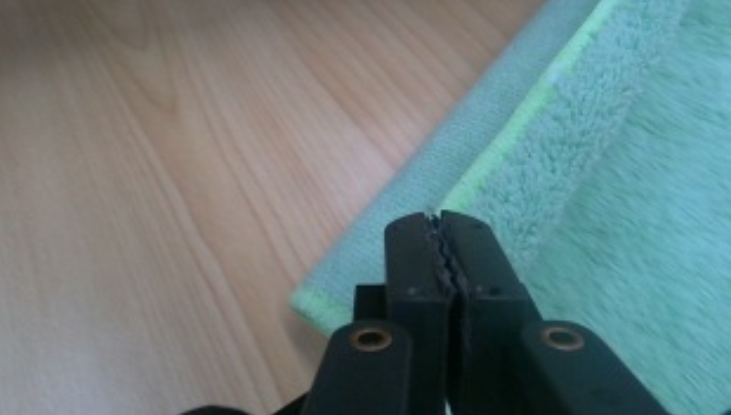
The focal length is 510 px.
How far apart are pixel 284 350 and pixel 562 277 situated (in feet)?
0.28

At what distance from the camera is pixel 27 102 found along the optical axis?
20.8cm

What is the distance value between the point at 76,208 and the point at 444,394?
0.15 meters

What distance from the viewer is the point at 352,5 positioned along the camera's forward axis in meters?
0.23

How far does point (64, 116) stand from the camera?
203 mm

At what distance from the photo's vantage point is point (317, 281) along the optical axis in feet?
0.52

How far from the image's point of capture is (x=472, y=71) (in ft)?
0.66

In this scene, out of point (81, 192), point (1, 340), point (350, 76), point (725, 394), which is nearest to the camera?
point (725, 394)

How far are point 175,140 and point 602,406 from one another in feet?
0.57

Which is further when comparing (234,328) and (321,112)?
(321,112)

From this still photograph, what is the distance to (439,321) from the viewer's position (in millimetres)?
76

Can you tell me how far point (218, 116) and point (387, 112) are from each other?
0.06 metres

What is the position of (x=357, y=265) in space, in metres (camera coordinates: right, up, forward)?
(-0.002, -0.018, 0.160)

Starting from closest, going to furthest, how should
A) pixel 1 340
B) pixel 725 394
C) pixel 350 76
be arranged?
pixel 725 394, pixel 1 340, pixel 350 76

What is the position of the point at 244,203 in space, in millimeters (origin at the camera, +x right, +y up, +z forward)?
(-41, 1, 177)

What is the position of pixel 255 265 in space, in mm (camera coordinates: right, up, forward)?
(-35, -18, 164)

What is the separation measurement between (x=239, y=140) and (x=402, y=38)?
7.9cm

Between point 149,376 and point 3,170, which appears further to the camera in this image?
point 3,170

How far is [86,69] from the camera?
216mm

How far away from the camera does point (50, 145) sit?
0.643 feet

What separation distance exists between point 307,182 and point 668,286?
0.394 feet

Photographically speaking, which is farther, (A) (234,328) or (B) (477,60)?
(B) (477,60)

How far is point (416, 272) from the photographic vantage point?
0.274 feet
